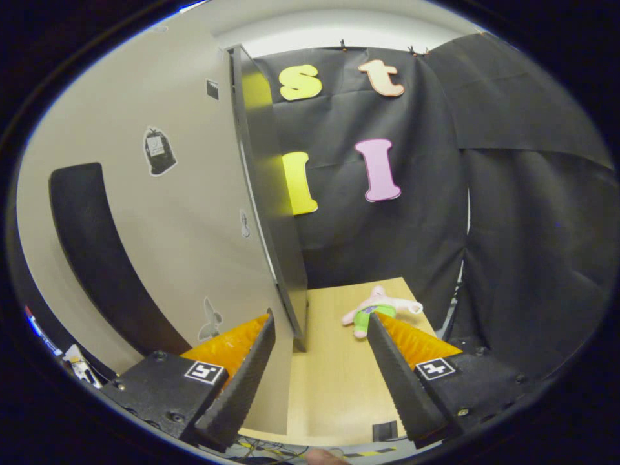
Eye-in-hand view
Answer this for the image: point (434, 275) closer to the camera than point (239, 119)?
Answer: no
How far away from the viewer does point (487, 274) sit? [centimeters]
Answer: 62.5
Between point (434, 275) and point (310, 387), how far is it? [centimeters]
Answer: 78.6
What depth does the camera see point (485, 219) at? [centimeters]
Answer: 62.7
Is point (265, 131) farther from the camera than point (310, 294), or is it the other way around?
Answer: point (310, 294)
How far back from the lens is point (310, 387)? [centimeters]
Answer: 39.0
